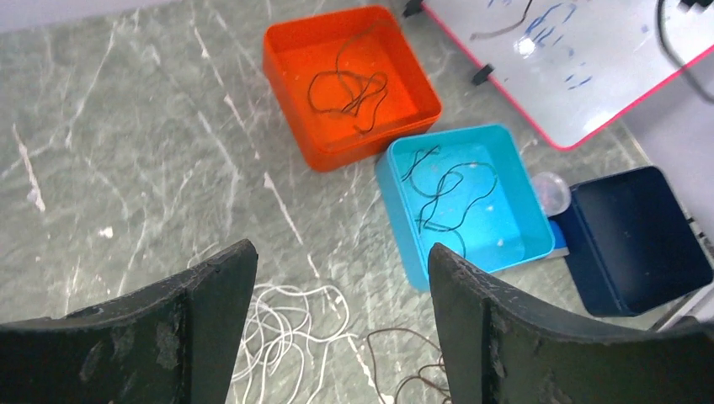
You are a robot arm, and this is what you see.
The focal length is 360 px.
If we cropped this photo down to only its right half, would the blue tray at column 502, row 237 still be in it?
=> yes
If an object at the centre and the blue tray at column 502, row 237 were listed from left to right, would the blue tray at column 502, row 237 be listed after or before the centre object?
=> after
